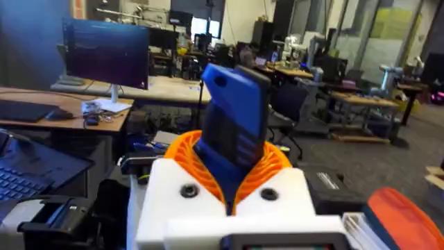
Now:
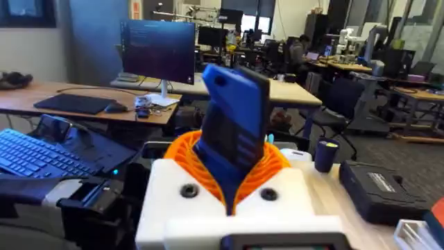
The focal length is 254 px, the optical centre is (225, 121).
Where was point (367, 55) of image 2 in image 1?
[308, 62]
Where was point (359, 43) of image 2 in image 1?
[301, 50]
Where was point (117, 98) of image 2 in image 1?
[60, 104]
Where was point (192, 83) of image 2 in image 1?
[145, 87]
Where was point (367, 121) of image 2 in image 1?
[310, 123]
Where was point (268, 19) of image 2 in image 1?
[217, 23]
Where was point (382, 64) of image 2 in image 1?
[321, 71]
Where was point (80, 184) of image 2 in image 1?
[42, 205]
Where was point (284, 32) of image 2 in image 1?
[233, 37]
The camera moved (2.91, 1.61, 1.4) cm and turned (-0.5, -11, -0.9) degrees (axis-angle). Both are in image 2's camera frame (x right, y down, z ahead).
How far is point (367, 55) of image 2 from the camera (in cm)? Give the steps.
Same point in image 1: (308, 62)
Lens distortion: small
Without the rotation = (308, 62) rotated by (0.5, 11, 0.9) degrees = (368, 56)
Parallax in x = 368 − 367 = 1 px, too small to triangulate
Depth ≈ 365.1 cm
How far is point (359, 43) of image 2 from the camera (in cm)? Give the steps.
Same point in image 1: (301, 50)
Lens distortion: small
Without the rotation = (301, 50) rotated by (0.5, 11, 0.9) degrees = (360, 43)
Parallax in x = 360 − 359 = 1 px, too small to triangulate
Depth ≈ 434.3 cm
